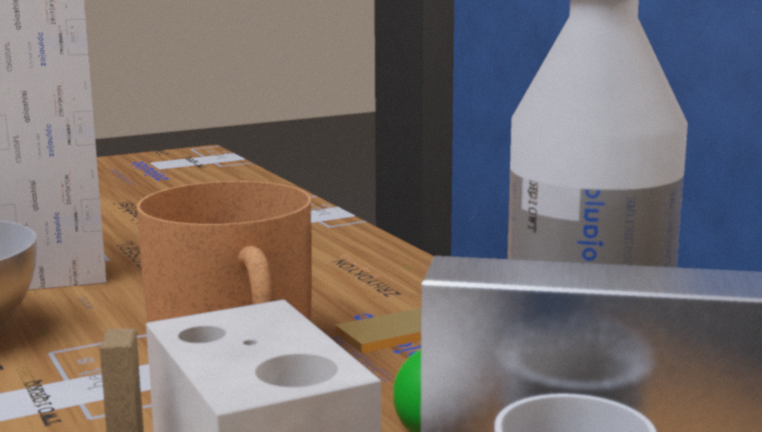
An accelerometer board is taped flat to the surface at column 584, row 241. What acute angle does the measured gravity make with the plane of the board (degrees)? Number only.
0

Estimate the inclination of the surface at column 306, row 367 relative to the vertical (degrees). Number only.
0

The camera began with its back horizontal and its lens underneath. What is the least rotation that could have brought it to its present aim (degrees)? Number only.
74

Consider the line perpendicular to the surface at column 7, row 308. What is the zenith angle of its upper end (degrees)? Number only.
60

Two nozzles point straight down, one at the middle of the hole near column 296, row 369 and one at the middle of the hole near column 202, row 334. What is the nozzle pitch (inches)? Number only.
2.1

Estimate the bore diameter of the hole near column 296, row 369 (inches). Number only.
1.2

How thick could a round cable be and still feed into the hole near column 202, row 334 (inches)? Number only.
0.8

